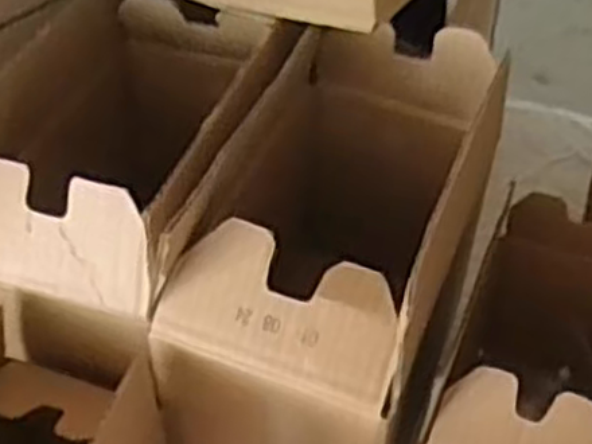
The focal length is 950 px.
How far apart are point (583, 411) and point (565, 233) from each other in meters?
0.136

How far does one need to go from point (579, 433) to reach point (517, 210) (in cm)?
16.6

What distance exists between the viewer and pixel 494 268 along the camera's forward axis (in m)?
0.614

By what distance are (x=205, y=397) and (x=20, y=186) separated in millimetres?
147

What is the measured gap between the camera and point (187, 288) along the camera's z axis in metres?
0.483

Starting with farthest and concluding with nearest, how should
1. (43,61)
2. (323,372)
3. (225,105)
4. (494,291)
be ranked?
(494,291) > (43,61) > (225,105) > (323,372)

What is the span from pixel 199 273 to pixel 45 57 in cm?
18.5

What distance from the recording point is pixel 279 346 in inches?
18.41

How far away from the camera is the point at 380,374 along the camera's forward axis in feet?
1.484

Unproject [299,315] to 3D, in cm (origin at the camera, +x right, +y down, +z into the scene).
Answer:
(0.2, 4.6, 46.9)

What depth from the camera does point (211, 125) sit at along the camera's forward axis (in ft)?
1.655

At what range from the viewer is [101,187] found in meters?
0.488

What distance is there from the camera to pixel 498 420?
0.470 m

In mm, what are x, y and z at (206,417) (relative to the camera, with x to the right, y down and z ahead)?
(-49, 107, 518)

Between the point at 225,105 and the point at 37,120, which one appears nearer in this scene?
the point at 225,105

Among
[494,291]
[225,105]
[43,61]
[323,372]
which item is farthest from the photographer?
[494,291]

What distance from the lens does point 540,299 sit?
0.616 m

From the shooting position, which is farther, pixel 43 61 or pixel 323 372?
pixel 43 61

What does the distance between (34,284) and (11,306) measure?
0.024 m

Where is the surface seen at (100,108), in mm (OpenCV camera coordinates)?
(-135, -78, 668)

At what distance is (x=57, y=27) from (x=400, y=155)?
238 millimetres

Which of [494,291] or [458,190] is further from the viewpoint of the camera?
[494,291]

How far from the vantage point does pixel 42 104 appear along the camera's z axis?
0.587 m
